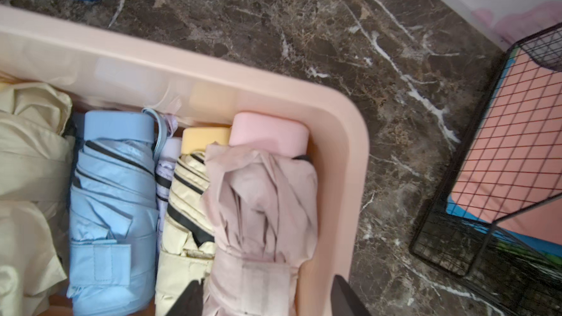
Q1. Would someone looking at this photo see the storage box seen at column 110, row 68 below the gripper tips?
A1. no

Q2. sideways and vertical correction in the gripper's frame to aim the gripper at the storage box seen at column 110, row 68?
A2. left 3.6 inches and up 3.3 inches

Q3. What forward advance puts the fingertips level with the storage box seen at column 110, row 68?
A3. about 2.9 inches

